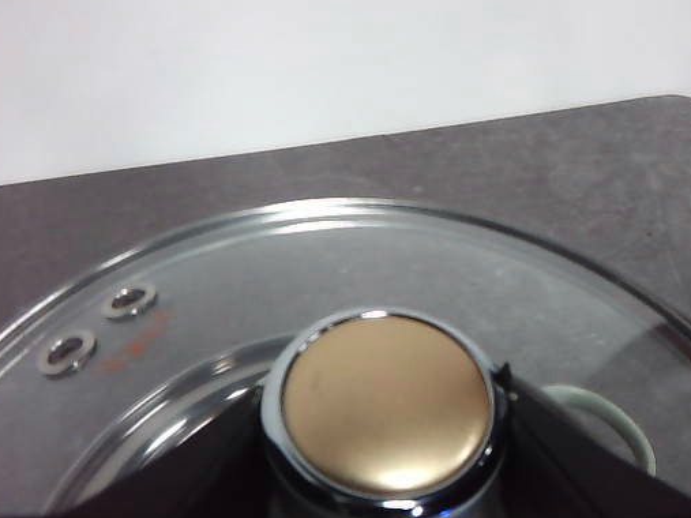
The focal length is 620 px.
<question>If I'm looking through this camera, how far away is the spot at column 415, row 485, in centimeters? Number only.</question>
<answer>8.7</answer>
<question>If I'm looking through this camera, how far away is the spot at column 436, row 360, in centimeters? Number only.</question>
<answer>10.5</answer>
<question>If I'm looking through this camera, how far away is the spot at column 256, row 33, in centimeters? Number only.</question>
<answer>66.3</answer>
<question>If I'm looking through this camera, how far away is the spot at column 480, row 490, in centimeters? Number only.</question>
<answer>9.0</answer>
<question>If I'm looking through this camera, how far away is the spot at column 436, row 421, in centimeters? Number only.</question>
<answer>9.5</answer>
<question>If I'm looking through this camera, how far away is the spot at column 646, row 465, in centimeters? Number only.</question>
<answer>27.7</answer>
